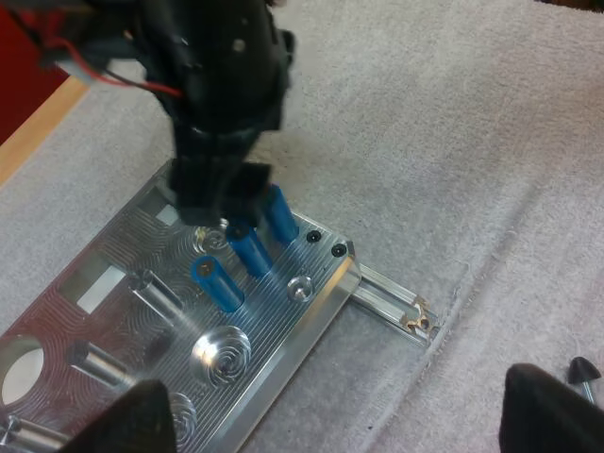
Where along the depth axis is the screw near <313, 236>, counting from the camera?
Estimated at 399 mm.
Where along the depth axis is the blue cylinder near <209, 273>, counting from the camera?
Estimated at 346 mm.
